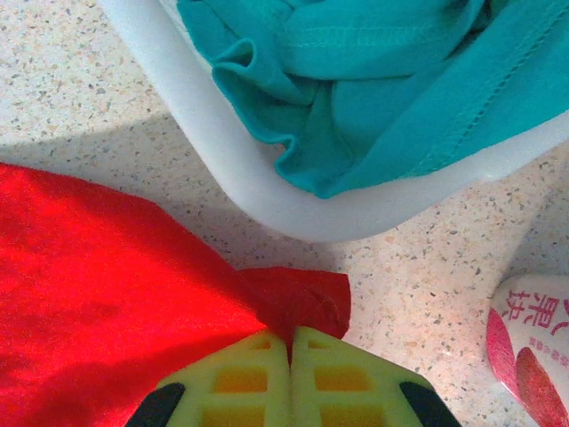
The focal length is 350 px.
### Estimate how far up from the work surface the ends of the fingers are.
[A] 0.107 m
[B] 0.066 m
[A]

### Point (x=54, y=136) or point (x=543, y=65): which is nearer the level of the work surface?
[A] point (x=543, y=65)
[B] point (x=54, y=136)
[B]

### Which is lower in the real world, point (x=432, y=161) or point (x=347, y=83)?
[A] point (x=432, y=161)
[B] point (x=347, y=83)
[B]

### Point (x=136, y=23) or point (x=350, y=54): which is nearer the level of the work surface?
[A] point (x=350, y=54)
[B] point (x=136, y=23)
[A]

